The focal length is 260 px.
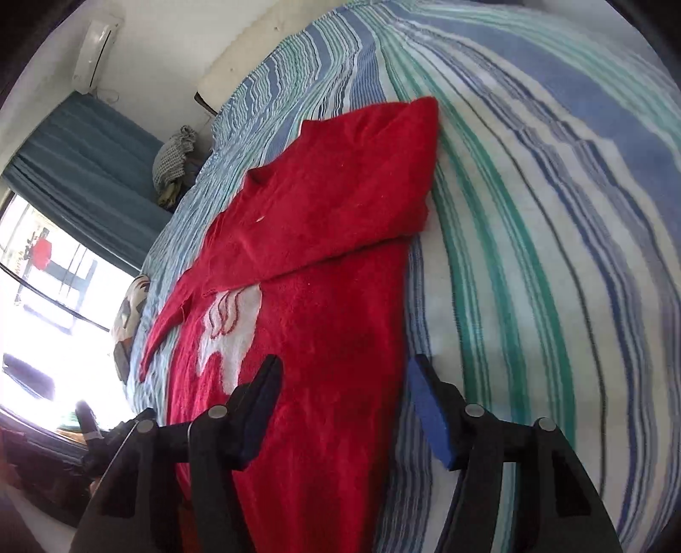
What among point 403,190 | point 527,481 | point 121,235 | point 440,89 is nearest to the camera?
point 527,481

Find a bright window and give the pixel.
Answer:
(43, 319)

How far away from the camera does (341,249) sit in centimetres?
14.4

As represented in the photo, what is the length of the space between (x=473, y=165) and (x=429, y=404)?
0.13 meters

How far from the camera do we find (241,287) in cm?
21.3

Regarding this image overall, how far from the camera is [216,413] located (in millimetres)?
69

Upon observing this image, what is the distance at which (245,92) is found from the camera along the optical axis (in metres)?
1.14

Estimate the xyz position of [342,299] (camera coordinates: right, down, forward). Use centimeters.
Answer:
(0.0, 0.4, 13.3)

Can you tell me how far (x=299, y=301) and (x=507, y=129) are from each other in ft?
0.55

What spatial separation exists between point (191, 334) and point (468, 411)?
0.936 feet

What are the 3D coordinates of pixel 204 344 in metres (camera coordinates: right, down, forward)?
(-0.133, 0.050, 0.223)

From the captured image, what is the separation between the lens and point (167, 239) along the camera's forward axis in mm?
903

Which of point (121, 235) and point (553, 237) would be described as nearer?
point (553, 237)

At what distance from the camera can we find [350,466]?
9.3 cm

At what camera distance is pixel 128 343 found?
67.8 centimetres

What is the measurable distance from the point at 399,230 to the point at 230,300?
161 mm

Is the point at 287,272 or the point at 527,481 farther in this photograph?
the point at 287,272

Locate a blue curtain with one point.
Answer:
[85, 158]

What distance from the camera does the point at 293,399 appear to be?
0.400 ft
